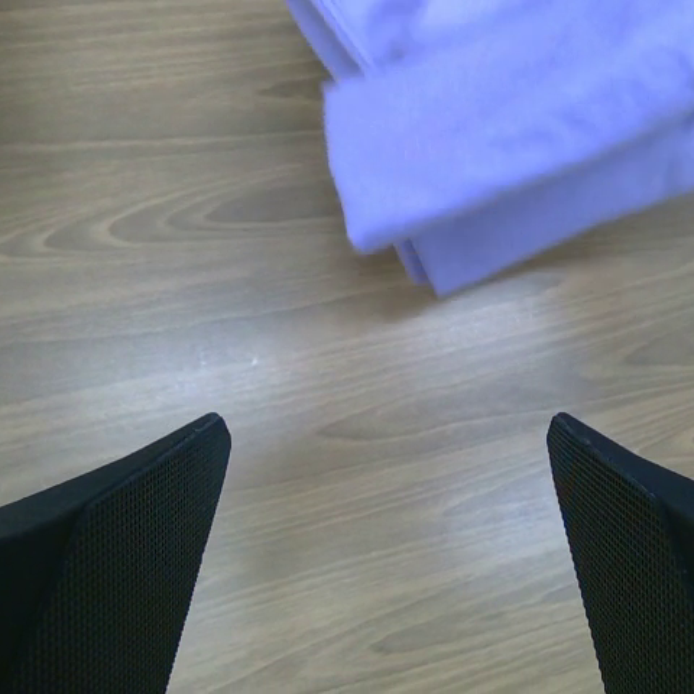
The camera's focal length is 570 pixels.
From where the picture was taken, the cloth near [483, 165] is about nine inches away.
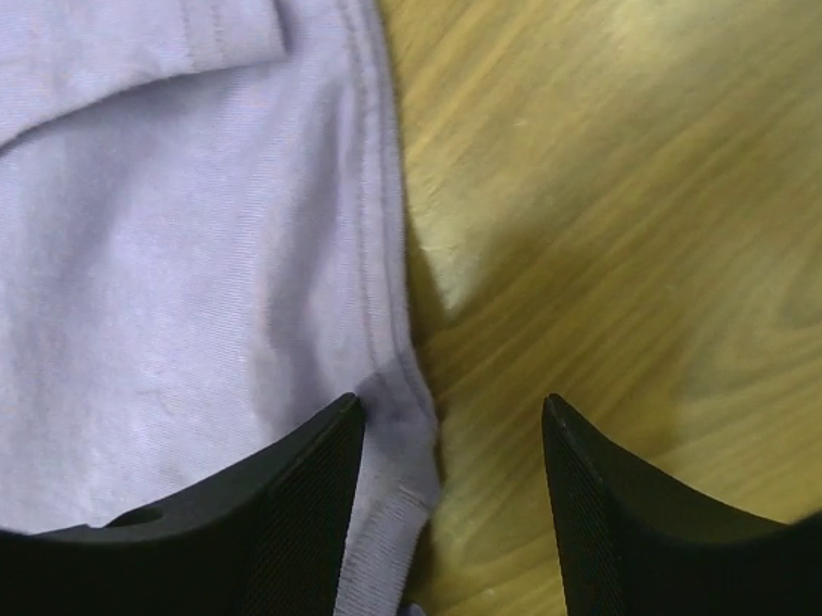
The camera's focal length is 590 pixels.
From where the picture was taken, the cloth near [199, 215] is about six inches away.
